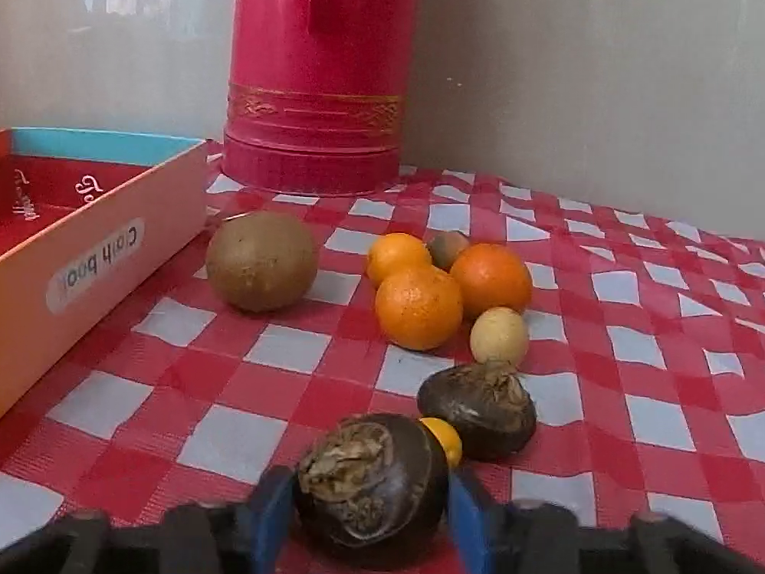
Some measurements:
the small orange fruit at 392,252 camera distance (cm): 28
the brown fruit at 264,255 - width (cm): 5
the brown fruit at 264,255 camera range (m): 0.25
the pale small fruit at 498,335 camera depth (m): 0.23
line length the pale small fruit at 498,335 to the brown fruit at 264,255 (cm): 11
